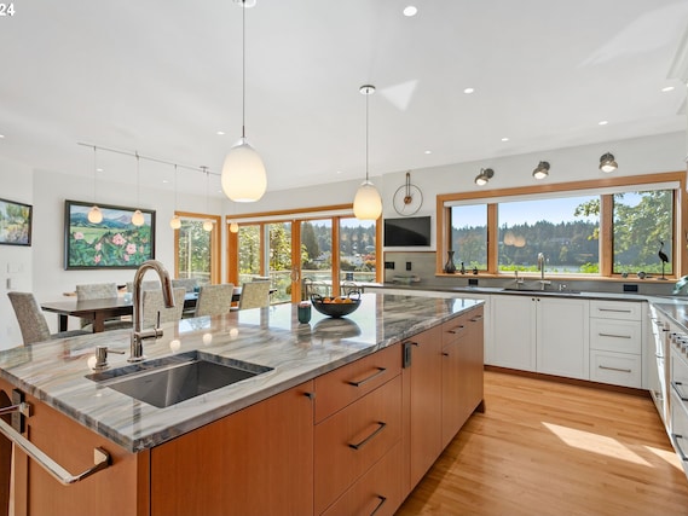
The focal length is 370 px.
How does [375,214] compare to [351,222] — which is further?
[351,222]

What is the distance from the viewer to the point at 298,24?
2.02 metres

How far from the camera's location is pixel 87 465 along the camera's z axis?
942 millimetres

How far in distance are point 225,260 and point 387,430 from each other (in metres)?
6.89

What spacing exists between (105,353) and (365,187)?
2102mm

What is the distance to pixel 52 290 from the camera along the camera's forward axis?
5525mm

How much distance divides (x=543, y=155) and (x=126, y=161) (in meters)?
5.21

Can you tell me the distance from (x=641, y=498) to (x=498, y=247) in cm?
321

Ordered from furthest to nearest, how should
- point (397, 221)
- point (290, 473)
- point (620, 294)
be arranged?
point (397, 221), point (620, 294), point (290, 473)

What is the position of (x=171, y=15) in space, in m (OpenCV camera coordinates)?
(-0.89, -1.25, 1.94)

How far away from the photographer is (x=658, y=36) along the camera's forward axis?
211 cm

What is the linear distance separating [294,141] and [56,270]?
4.25m

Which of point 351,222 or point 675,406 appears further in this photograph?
point 351,222

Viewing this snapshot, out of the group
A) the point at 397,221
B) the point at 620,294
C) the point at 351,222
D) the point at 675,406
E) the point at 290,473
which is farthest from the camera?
the point at 351,222

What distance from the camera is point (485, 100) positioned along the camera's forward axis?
3.02 meters

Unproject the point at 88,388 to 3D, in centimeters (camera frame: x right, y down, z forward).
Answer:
(-73, 37, 107)

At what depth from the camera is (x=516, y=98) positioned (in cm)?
296

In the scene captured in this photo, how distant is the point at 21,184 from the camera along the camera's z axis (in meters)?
5.03

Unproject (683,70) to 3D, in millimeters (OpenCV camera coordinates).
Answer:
(2081, -1147, 2274)

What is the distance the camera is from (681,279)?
3.38 meters

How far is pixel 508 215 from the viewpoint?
477cm

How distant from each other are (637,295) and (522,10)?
3.20 m

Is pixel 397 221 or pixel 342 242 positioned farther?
pixel 342 242
